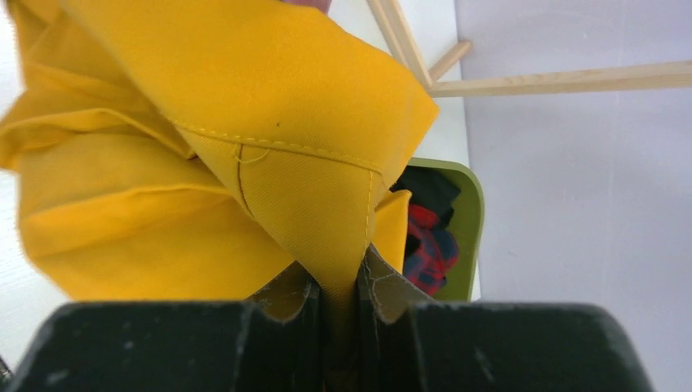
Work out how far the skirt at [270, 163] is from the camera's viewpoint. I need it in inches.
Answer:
3.5
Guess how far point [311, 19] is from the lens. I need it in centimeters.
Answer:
9.0
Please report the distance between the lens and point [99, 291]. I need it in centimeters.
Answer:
18.8
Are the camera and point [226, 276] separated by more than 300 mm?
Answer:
Nope
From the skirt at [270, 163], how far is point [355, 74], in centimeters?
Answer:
3.3
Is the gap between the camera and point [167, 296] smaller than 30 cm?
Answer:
Yep
